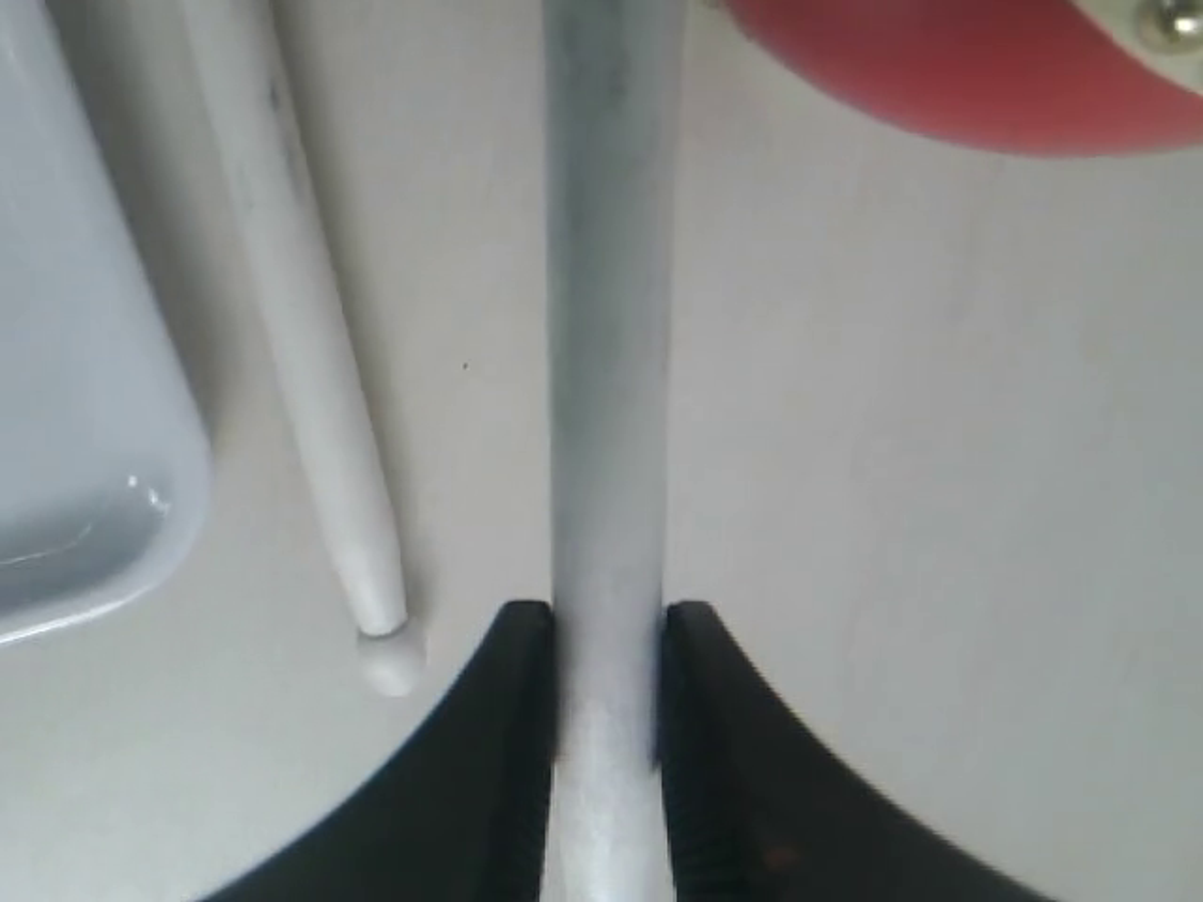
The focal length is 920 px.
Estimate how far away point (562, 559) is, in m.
0.114
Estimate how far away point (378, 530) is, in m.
0.196
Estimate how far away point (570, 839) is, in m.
0.120
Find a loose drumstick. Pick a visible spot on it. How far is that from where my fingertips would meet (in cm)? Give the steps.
Where the fingertips would meet: pixel (611, 678), depth ≈ 12.0 cm
Loose drumstick: pixel (303, 339), depth ≈ 17.7 cm
Forward = object depth − fingertip depth = 17.7 − 12.0 = 5.7 cm
Right of the fingertips ≈ -5.8 cm
Down from the fingertips ≈ -4.9 cm
Distance = √(forward² + right² + down²) = √(5.7² + (-5.8)² + (-4.9)²) = 9.5 cm
